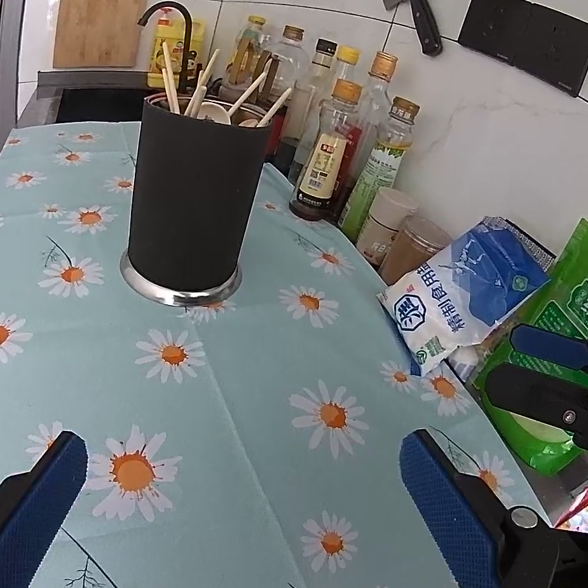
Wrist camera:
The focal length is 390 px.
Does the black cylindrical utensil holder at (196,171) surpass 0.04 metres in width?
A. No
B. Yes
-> B.
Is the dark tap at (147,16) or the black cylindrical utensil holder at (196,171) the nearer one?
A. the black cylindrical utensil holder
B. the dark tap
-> A.
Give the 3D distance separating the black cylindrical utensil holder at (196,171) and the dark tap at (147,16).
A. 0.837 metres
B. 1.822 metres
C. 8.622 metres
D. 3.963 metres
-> A.
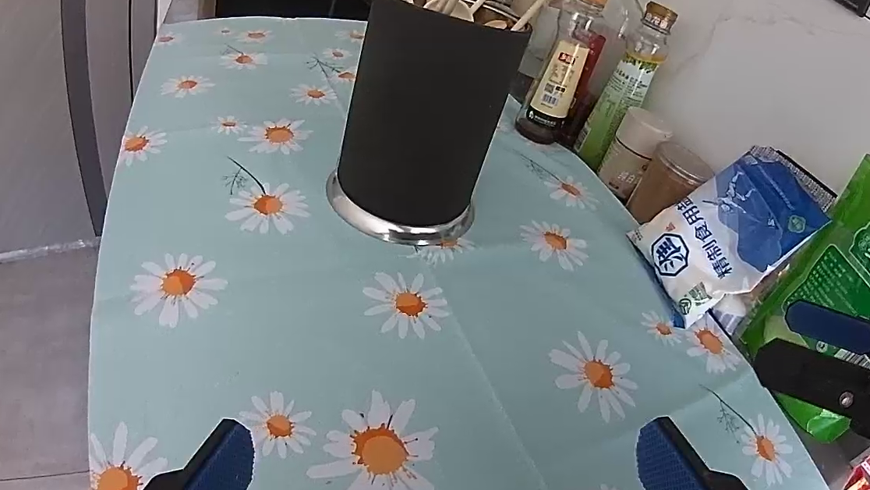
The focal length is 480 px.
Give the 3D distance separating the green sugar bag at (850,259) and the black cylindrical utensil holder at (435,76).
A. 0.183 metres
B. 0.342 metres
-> B.
